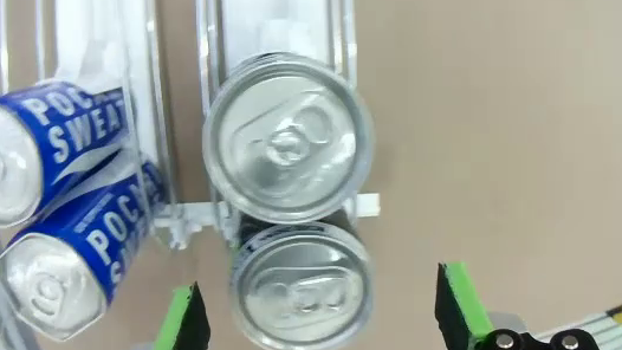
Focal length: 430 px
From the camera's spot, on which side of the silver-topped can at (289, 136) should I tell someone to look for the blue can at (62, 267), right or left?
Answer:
left
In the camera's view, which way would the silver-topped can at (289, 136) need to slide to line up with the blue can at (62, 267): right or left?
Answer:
left
